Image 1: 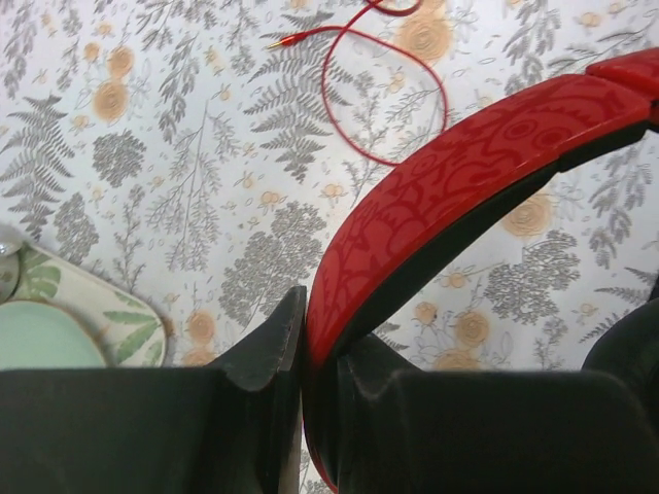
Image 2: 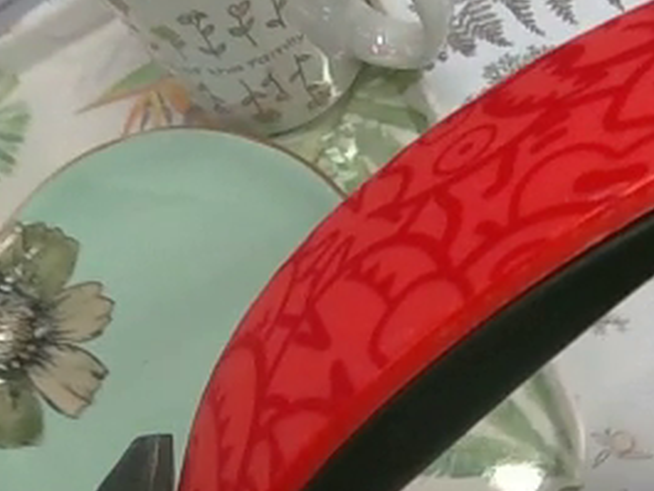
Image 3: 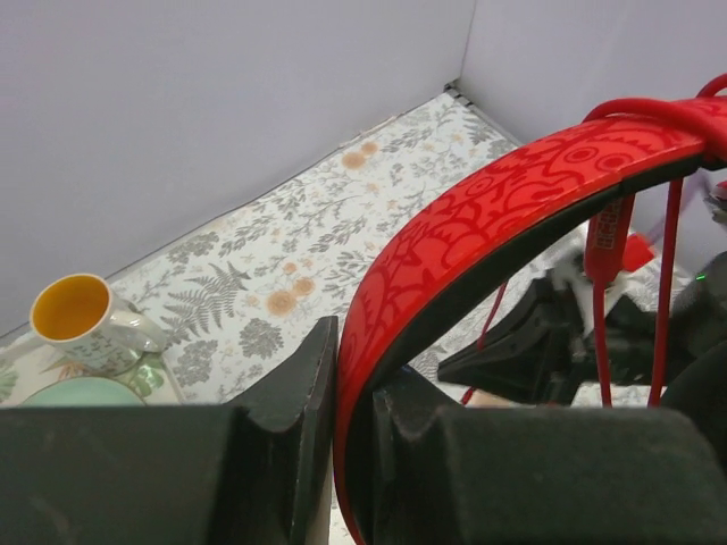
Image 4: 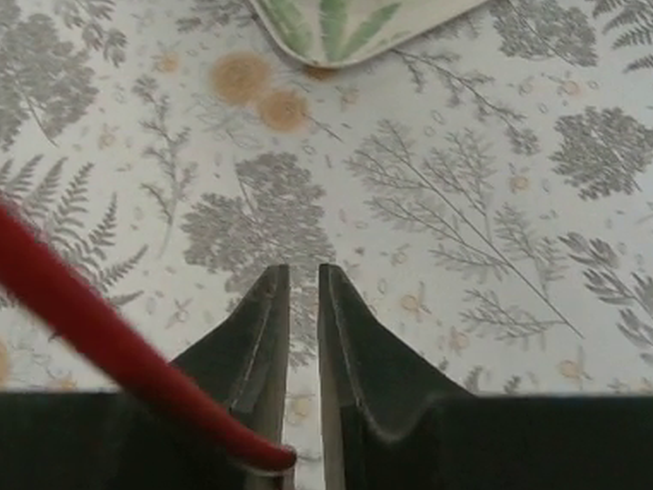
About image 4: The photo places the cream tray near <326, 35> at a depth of 17.2 inches.
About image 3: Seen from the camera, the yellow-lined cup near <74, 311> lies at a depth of 21.0 inches.
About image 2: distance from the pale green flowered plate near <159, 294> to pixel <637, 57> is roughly 13.1 inches
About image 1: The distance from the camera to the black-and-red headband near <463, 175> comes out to 3.1 inches.
